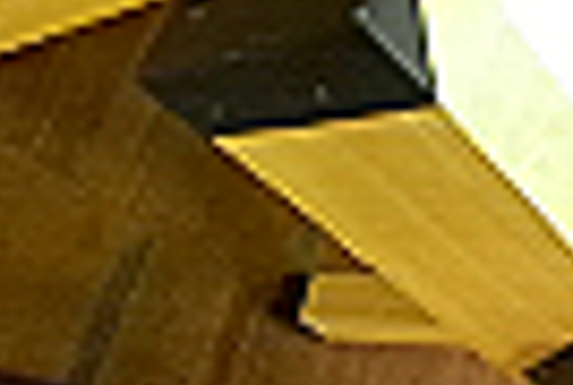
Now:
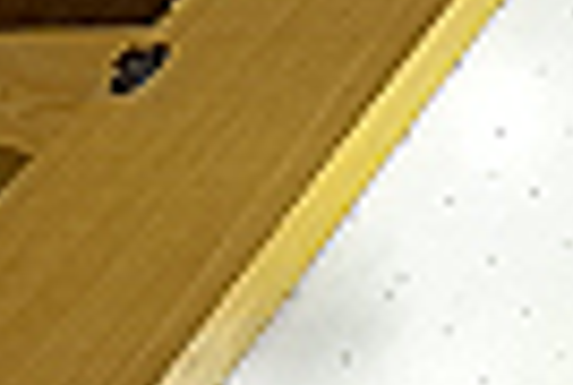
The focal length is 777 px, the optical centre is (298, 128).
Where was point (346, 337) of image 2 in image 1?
out of view
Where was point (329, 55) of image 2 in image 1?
out of view
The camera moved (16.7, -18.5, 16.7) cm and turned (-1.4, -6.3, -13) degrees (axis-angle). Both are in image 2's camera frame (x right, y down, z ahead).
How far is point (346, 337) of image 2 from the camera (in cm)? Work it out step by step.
Same point in image 1: out of view, so can't triangulate
Depth by eye: about 19.5 cm
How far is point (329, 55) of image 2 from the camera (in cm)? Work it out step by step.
Same point in image 1: out of view, so can't triangulate
Depth by eye: about 19.8 cm
